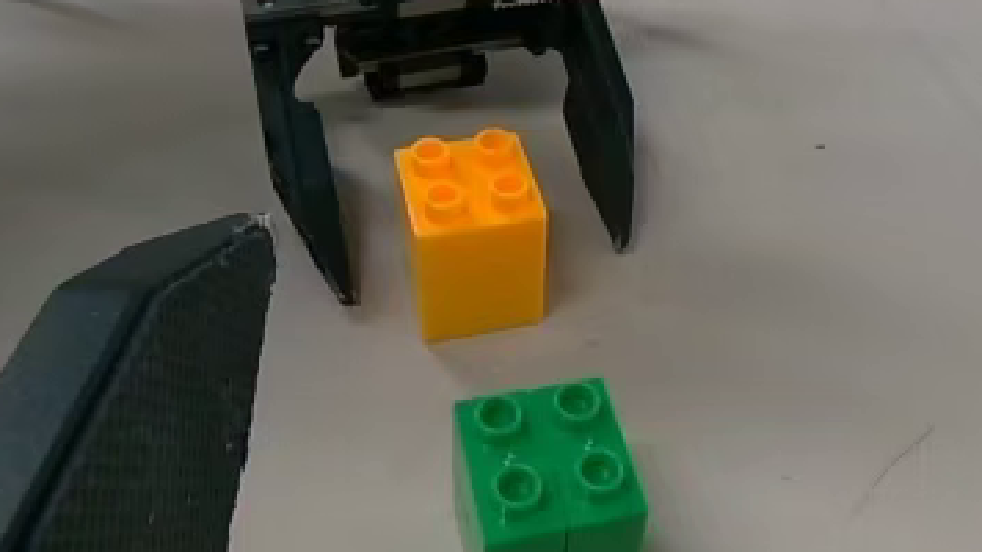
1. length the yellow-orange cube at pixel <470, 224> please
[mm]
49 millimeters.
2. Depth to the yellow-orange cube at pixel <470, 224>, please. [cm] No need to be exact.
26 centimeters.
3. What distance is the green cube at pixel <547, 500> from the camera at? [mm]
206 millimeters.
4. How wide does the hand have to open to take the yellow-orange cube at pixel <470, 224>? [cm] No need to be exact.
3 centimeters.
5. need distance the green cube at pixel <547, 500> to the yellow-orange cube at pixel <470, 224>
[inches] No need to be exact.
3 inches.
